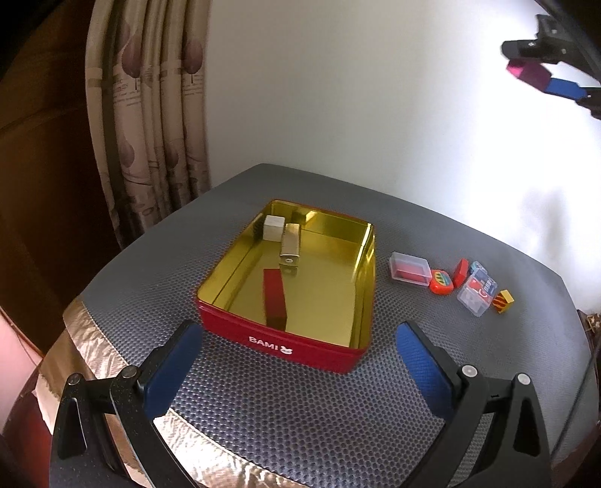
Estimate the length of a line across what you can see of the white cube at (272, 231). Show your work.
Actual size: about 4.1 cm
Edge pixels: (271, 240), (275, 216)
Size in the image = sqrt((275 - 271)^2 + (240 - 216)^2) = 24 px
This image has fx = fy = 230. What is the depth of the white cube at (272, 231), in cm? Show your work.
Depth = focal length * actual size / size in the image = 230 * 4.1 / 24 = 39.3 cm
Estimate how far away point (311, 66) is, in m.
0.485
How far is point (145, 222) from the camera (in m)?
0.605
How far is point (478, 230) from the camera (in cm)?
55.8
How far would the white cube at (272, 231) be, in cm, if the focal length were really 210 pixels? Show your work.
Depth = focal length * actual size / size in the image = 210 * 4.1 / 24 = 35.9 cm
